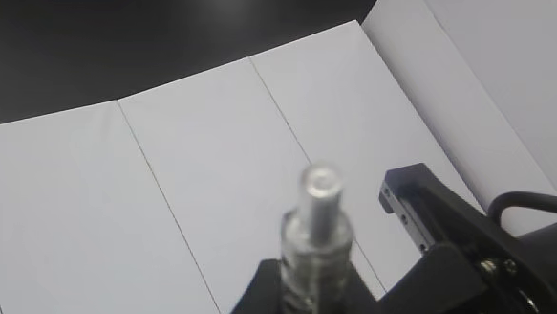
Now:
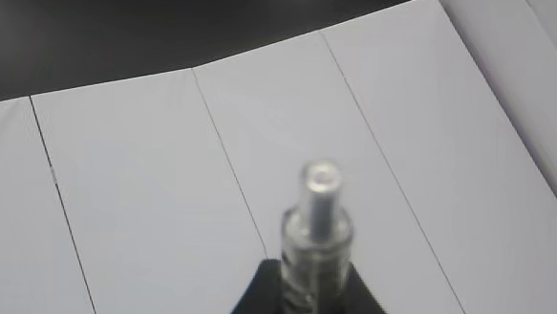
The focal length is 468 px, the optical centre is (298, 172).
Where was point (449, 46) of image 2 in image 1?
[373, 68]
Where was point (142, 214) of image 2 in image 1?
[69, 255]
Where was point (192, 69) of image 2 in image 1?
[117, 101]
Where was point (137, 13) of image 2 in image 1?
[56, 46]
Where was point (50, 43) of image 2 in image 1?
out of view
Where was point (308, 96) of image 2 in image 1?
[240, 122]
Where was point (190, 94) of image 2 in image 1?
[117, 125]
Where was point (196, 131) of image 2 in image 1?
[125, 163]
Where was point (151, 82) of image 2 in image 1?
[74, 116]
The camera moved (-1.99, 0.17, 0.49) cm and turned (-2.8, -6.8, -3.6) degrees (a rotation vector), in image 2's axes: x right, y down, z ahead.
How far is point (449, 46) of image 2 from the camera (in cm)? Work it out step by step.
Match in image 1: (373, 68)
Lens distortion: small
With the camera's turn undone = (373, 68) rotated by (2.8, 6.8, 3.6) degrees = (440, 47)
Shift in x = 440 - 449 = -9 px, too small to triangulate
Depth ≈ 130.4 cm
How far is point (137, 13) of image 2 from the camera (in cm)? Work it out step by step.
Match in image 1: (56, 46)
Lens distortion: small
With the camera's turn undone = (56, 46) rotated by (2.8, 6.8, 3.6) degrees = (128, 15)
Shift in x = 128 - 137 = -9 px, too small to triangulate
Depth ≈ 118.4 cm
